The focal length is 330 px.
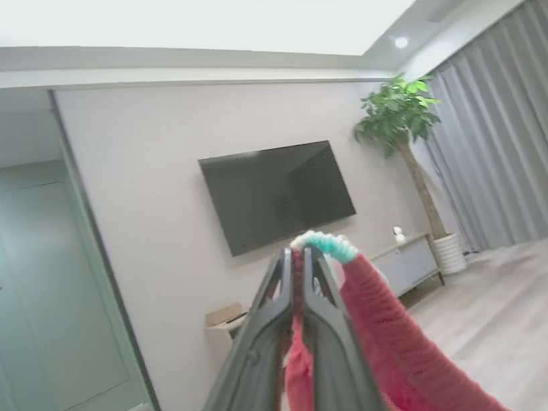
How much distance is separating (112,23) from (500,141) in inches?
133.26

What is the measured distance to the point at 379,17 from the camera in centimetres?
301.0

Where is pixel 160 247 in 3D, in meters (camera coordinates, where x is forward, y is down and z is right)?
(2.151, 0.276, -0.727)

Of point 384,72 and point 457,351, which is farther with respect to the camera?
point 384,72

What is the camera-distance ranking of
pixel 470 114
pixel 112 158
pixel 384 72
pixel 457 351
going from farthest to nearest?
pixel 384 72 → pixel 470 114 → pixel 112 158 → pixel 457 351

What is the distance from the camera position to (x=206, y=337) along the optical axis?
6.809 ft

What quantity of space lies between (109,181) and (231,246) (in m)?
0.868

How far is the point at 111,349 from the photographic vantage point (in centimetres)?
274.8

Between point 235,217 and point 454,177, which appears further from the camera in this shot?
point 454,177

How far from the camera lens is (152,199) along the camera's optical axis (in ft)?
7.318

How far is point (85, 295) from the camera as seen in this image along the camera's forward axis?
2796mm

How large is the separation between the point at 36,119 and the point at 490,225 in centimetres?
413.5

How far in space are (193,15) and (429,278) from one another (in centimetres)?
268.7

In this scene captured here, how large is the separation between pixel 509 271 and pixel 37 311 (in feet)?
12.198

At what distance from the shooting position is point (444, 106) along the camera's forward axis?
3.551m

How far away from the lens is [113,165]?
2.194m

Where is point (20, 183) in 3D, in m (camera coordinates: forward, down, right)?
(2.854, -0.183, -2.112)

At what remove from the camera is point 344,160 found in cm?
309.2

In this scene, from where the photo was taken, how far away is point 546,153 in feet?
9.262

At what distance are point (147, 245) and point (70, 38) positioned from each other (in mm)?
1324

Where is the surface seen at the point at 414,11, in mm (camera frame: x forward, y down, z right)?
(2949, -1724, 1249)

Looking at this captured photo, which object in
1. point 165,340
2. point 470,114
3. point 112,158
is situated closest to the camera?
point 165,340
